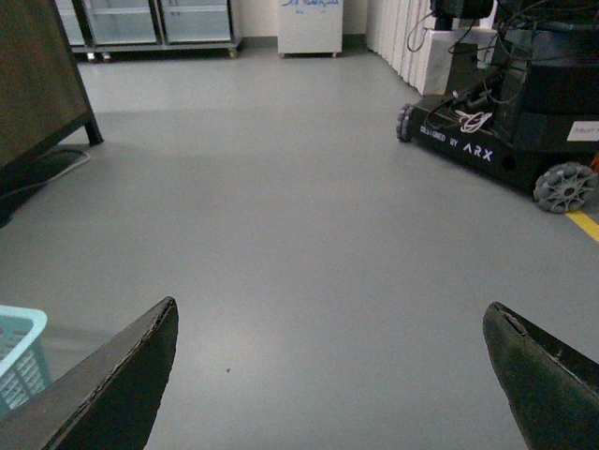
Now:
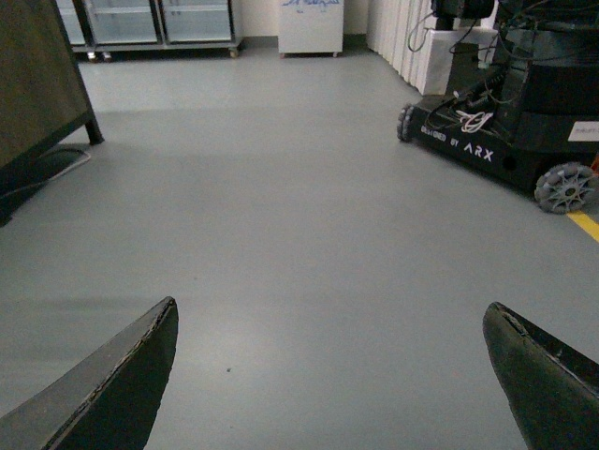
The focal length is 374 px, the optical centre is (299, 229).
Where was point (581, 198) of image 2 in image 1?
[580, 197]
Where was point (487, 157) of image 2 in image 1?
[486, 157]
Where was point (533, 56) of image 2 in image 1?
[532, 56]
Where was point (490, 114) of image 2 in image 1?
[490, 114]
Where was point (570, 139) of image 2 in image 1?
[569, 139]
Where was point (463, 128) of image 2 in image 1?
[463, 128]
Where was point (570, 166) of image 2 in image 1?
[569, 166]
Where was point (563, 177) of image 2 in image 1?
[563, 177]
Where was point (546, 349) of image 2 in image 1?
on the gripper
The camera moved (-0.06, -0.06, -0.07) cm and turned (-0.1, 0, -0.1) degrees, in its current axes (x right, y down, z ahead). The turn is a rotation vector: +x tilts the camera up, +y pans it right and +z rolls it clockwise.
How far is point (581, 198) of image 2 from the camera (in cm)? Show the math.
Same point in image 1: (580, 197)
Lens distortion: small
Without the rotation = (580, 197) rotated by (0.1, 0, 0.1) degrees = (580, 197)
Shift in x = 580 - 581 = -1 px, too small to triangulate
Depth by eye ~ 103.6 cm
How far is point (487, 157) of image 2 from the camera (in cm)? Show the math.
Same point in image 1: (486, 157)
Lens distortion: small
Without the rotation = (486, 157) rotated by (0.1, 0, 0.1) degrees = (486, 157)
Shift in x = 486 - 487 = -1 px, too small to triangulate
Depth by eye ~ 116.5 cm
